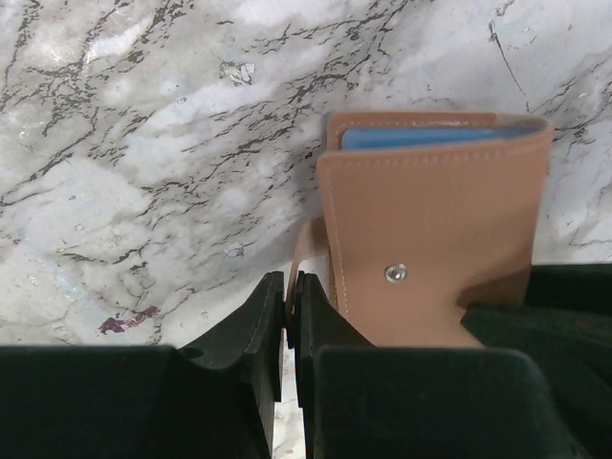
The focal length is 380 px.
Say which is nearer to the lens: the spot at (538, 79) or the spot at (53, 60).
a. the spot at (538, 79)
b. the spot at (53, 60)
b
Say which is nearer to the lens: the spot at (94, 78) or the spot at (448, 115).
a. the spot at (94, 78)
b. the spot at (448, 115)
a
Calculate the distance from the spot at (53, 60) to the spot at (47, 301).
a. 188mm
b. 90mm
b
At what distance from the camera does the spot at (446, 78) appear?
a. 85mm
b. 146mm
b
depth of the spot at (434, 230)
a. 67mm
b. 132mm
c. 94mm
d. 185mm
b
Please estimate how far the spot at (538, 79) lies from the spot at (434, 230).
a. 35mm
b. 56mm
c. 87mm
c
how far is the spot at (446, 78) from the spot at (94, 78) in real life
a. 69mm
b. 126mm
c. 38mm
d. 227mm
b
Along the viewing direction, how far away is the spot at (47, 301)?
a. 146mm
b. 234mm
a
